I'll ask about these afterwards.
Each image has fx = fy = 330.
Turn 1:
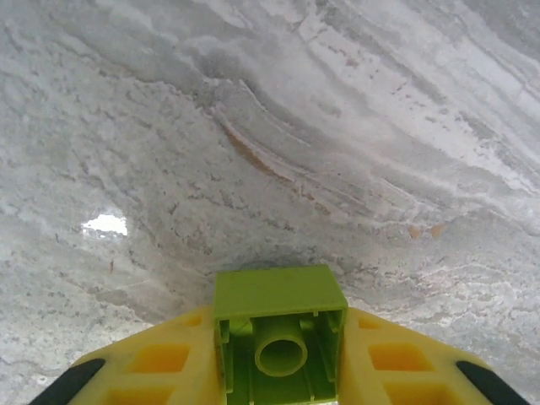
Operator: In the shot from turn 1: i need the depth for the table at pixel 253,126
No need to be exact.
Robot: 8 cm
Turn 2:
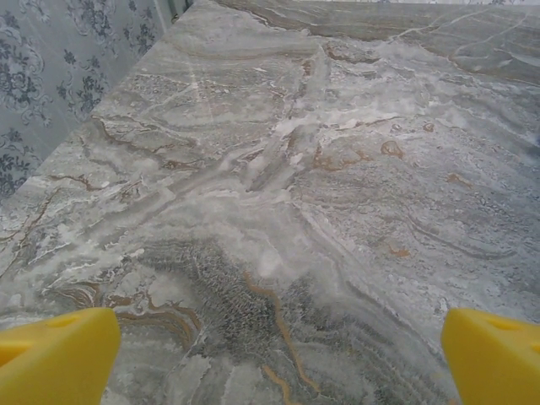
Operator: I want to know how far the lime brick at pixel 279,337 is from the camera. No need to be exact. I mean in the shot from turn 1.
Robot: 8 cm
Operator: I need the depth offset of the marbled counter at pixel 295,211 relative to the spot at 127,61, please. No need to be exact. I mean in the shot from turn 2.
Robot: -19 cm
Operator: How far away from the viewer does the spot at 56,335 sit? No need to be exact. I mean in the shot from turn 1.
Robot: 10 cm
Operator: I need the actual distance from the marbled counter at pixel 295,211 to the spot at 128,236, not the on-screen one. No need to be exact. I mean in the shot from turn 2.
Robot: 10 cm
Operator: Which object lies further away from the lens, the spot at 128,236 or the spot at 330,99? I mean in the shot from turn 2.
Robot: the spot at 330,99
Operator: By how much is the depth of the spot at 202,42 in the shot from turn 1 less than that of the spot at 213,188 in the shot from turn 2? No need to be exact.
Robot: 13 cm
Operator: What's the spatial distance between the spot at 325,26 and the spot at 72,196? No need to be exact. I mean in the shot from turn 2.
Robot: 27 cm
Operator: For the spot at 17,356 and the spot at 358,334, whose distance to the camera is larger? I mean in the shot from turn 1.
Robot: the spot at 17,356
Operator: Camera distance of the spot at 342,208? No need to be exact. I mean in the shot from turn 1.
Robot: 10 cm
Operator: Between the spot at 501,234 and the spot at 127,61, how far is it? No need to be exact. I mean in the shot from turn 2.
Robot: 39 cm
